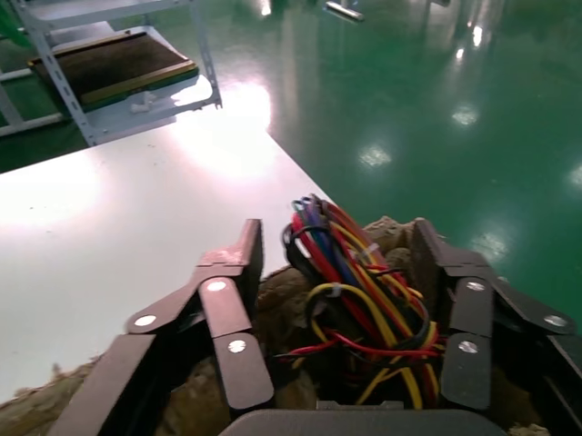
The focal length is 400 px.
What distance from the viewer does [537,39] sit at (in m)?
2.565

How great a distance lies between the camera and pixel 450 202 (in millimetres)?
1547

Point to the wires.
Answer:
[361, 291]

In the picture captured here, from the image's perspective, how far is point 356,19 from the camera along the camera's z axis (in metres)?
3.142

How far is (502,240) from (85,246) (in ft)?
4.333

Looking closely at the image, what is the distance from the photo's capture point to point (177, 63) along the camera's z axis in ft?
5.194

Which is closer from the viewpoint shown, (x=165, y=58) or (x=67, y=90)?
(x=67, y=90)

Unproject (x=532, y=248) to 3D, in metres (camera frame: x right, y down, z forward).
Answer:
(0.850, 0.107, 1.342)

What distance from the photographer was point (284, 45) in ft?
9.421

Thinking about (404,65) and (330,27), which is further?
(330,27)

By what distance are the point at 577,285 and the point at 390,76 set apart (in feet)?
5.251

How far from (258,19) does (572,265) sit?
119.80 inches

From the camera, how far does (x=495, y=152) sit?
68.72 inches

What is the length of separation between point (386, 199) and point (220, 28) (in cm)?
244.1

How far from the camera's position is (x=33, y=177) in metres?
0.745

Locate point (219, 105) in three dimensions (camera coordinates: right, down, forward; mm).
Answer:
(-274, -435, 1556)

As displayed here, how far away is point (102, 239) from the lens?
2.024 feet

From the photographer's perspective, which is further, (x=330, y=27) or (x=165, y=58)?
(x=330, y=27)
